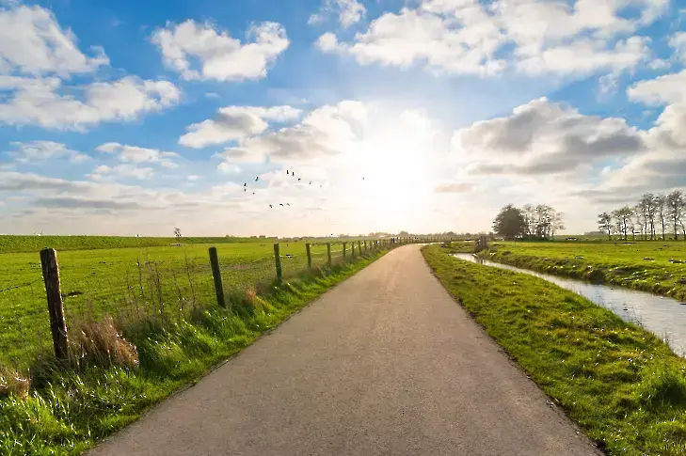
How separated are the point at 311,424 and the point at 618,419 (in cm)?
393

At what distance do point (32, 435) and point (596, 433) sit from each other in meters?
6.66

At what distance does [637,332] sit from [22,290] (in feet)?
94.7

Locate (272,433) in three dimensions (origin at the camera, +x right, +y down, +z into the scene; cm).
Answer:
(-83, 243, 446)

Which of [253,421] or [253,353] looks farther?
[253,353]

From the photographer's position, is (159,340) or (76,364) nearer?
(76,364)

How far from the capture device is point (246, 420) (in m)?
4.82

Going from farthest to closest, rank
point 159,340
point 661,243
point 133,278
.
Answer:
point 661,243 → point 133,278 → point 159,340

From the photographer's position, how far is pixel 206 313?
9.48m

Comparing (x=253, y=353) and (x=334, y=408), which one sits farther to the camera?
(x=253, y=353)

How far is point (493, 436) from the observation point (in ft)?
14.1

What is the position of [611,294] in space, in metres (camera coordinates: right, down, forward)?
(13.37, 3.33, 18.84)

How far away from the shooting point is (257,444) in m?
4.23

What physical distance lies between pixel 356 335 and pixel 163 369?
13.8ft

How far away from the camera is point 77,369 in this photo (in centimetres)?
610

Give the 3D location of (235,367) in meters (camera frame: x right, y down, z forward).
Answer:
(-1.98, 2.57, 6.97)

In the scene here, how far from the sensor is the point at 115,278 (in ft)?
81.7

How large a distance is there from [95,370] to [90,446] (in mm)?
1939

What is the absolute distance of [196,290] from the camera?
17.5 metres

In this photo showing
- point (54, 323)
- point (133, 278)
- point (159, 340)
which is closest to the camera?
point (54, 323)

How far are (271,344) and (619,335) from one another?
831cm

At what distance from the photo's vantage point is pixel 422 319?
10.7 metres

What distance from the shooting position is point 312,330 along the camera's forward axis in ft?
31.6
